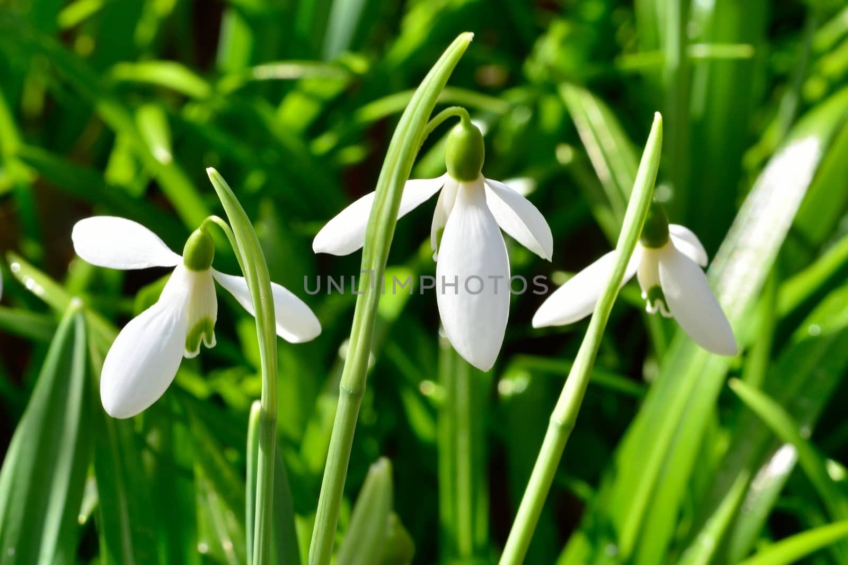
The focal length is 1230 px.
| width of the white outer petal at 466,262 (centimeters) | 1 |
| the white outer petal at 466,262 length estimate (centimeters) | 2 |
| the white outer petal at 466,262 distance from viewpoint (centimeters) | 15 |
